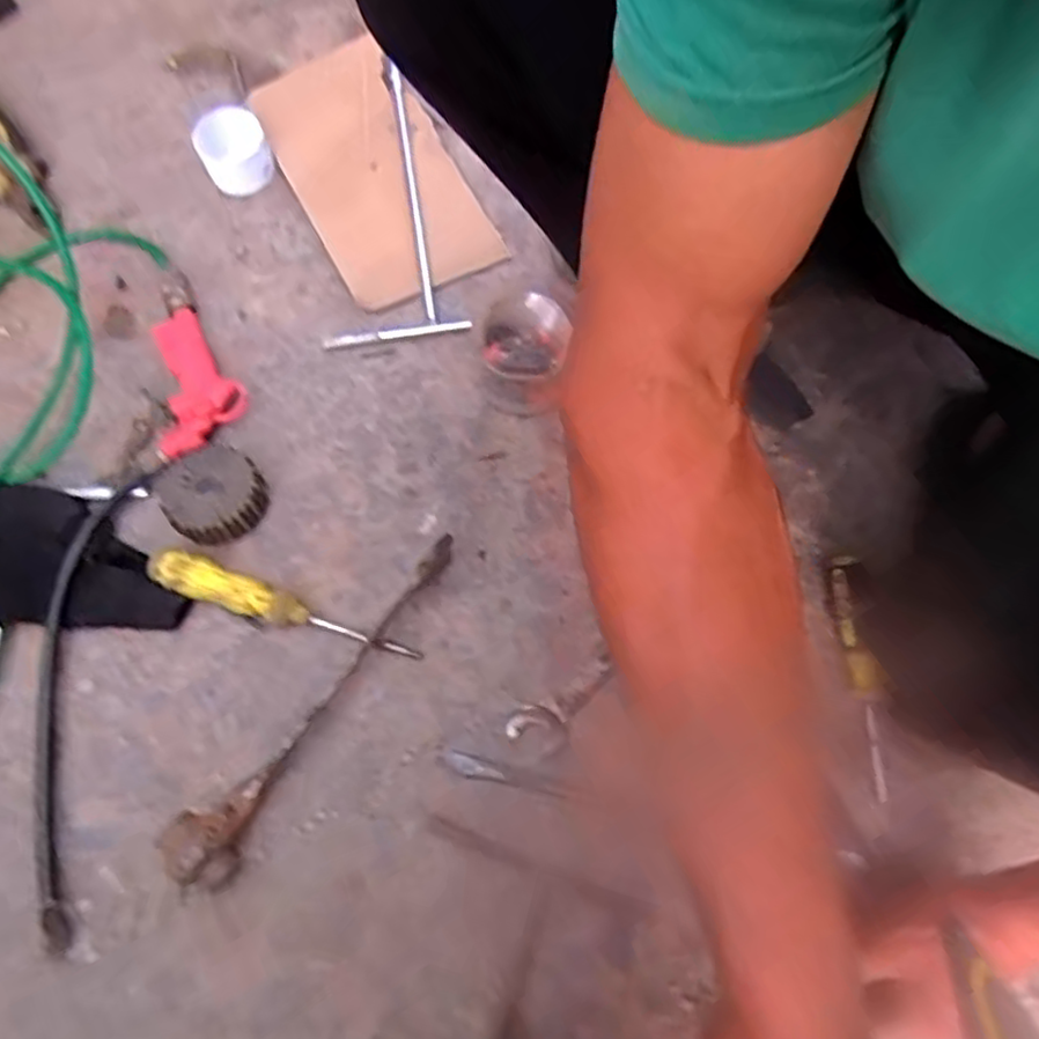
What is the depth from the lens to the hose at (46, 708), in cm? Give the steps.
Edges: (140, 471), (46, 945)
True span parallel to the image plane ≈ 34.0 cm
Span in the image = √((140 - 46)² + (945 - 471)²) = 483 px
Focal length ≈ 770 px
Depth = focal length · true span / span in the image = 770 · 34.0 / 483 = 54.2 cm
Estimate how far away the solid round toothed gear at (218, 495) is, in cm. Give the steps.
Edges: (166, 519), (260, 470)
True span parallel to the image plane ≈ 8.0 cm
Span in the image = √((260 - 166)² + (519 - 470)²) = 106 px
Depth = focal length · true span / span in the image = 770 · 8.0 / 106 = 58.1 cm
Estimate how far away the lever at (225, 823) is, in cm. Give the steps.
Edges: (451, 561), (163, 867)
True span parallel to the image plane ≈ 28.9 cm
Span in the image = √((451 - 163)² + (867 - 561)²) = 420 px
Depth = focal length · true span / span in the image = 770 · 28.9 / 420 = 53.0 cm
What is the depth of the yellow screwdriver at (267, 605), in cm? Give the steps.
Edges: (160, 551), (418, 660)
True span parallel to the image plane ≈ 20.1 cm
Span in the image = √((418 - 160)² + (660 - 551)²) = 280 px
Depth = focal length · true span / span in the image = 770 · 20.1 / 280 = 55.3 cm
